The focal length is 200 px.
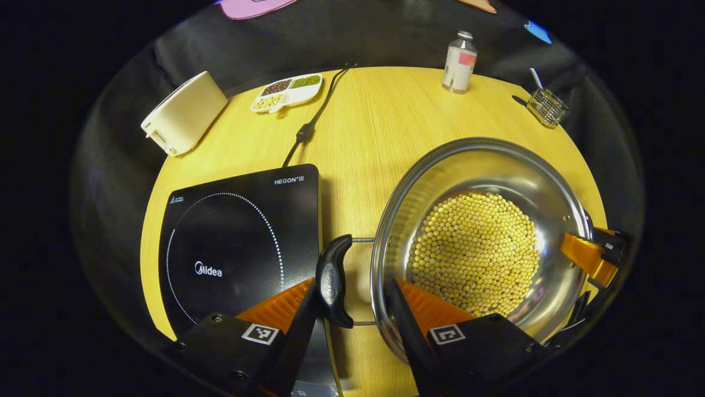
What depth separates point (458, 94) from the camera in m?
0.32

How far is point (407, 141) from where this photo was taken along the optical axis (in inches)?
10.39

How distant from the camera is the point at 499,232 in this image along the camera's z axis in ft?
0.59

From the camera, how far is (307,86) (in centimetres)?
34.3

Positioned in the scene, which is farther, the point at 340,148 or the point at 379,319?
the point at 340,148

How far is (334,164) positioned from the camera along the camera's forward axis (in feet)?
0.85

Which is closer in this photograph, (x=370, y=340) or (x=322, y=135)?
(x=370, y=340)

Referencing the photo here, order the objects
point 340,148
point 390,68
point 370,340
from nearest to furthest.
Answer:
point 370,340 → point 340,148 → point 390,68

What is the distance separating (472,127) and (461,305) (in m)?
0.31

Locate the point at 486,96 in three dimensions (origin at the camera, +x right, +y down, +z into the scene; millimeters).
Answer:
(323, -284, 318)

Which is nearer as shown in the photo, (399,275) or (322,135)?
(399,275)

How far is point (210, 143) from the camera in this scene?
1.057 feet

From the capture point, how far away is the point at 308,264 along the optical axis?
15.2cm

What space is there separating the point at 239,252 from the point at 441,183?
0.720 feet

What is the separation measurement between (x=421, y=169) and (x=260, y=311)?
0.560 ft

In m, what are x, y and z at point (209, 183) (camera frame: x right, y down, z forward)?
(-0.192, -0.024, 0.206)

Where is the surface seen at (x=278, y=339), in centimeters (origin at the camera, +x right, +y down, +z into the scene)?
(-3.4, 7.3, 6.0)

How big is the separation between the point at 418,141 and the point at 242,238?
0.27 metres

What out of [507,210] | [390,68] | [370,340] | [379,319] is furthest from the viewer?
[390,68]

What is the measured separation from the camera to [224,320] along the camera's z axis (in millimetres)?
62

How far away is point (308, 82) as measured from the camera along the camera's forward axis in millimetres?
358

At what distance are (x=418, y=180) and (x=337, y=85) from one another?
1.136ft

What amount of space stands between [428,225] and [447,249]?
0.04m
